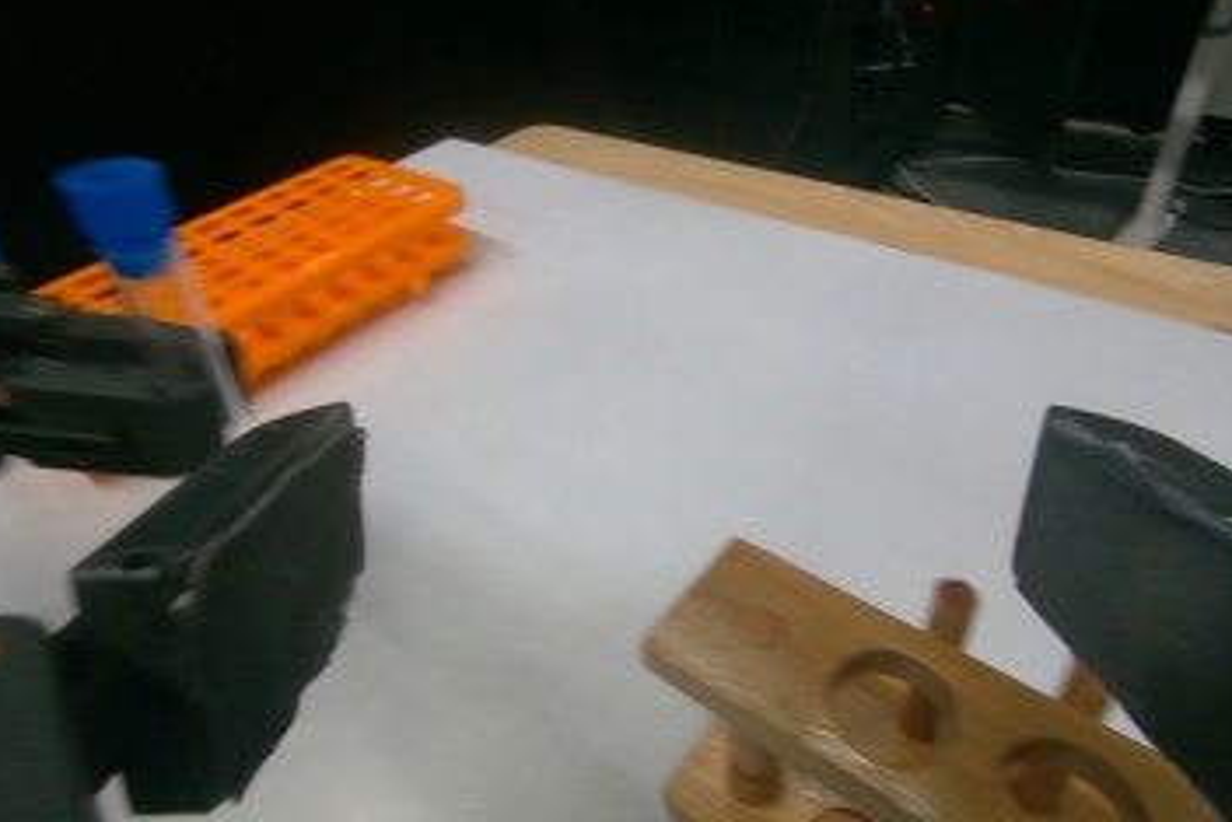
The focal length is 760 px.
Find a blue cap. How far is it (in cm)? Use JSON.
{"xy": [113, 187], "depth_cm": 13.8}
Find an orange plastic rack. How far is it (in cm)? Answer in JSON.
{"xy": [337, 243], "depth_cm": 39.7}
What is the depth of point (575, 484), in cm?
30.9
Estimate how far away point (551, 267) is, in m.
0.45
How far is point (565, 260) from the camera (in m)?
0.45
